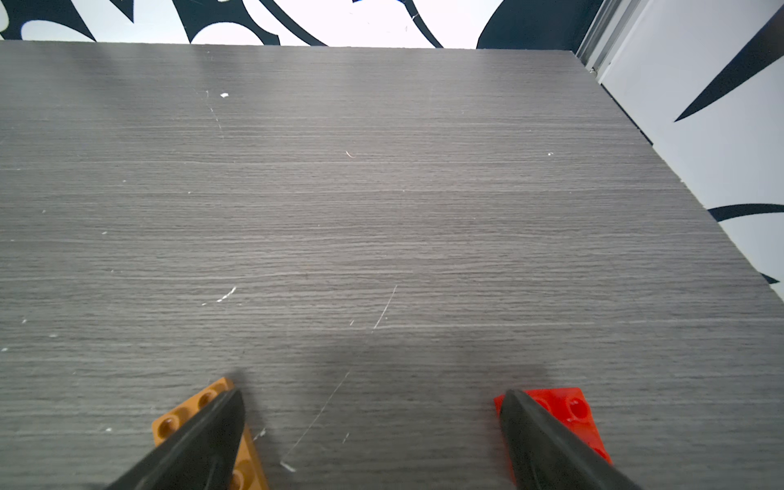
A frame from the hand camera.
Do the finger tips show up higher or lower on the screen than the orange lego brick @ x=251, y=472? higher
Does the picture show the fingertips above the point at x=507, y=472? yes
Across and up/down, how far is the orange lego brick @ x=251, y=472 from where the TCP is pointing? 51 mm to the left / 31 mm down
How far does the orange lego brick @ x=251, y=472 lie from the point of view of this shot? 105 mm
